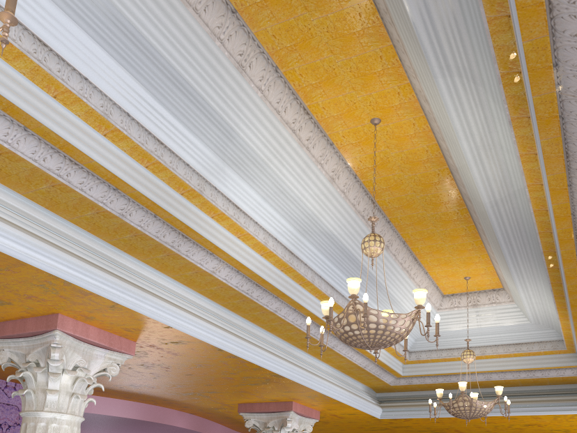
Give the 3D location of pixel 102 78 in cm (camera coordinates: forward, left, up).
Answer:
(436, 124, 88)

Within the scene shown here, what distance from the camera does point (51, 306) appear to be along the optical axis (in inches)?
210

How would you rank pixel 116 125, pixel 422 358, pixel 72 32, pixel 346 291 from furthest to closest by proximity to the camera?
pixel 422 358
pixel 346 291
pixel 116 125
pixel 72 32

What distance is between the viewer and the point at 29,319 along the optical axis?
567 centimetres

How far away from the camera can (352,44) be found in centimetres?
489

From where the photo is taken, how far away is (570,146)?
13.0 ft

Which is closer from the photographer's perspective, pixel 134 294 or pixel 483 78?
pixel 483 78

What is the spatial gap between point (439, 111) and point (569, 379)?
6.47 metres

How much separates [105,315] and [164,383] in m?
3.17

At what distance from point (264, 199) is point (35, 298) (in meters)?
2.25

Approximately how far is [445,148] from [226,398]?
5.50 meters

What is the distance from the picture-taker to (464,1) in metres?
3.75

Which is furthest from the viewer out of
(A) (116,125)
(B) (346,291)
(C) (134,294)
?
(B) (346,291)

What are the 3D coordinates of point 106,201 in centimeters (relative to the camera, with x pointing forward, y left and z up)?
(480, 140, 11)

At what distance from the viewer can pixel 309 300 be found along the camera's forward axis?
23.4 feet

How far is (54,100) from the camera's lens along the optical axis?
418 centimetres

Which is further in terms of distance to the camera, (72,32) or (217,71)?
(217,71)

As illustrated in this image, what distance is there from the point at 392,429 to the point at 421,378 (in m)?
2.33

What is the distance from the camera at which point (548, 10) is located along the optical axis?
3095 mm

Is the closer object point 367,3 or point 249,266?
point 367,3

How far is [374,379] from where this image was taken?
9983 millimetres

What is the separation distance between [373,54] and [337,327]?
206cm

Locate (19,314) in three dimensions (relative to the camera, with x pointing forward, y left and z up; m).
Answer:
(5.61, 2.54, -0.91)
